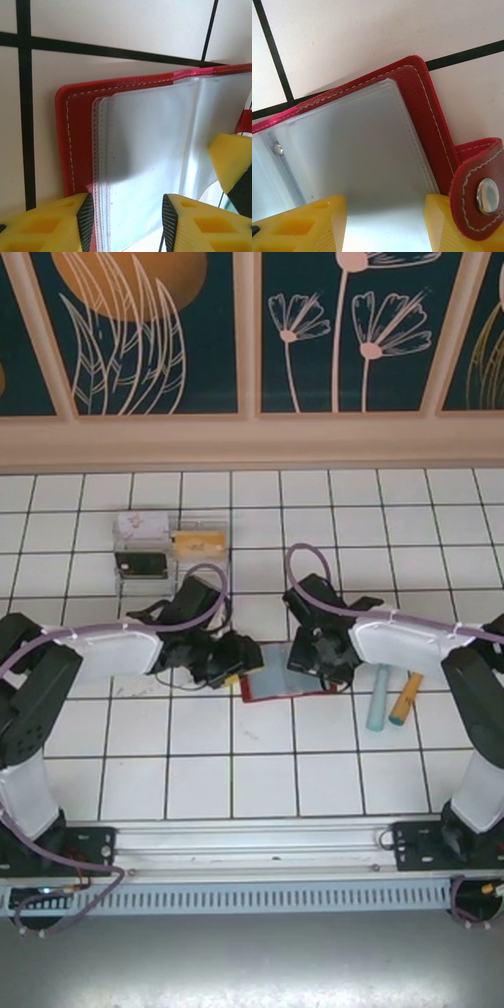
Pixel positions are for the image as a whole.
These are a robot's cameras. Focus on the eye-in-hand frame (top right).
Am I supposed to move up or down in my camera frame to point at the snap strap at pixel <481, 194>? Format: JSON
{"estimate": "up"}
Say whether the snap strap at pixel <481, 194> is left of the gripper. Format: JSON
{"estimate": false}
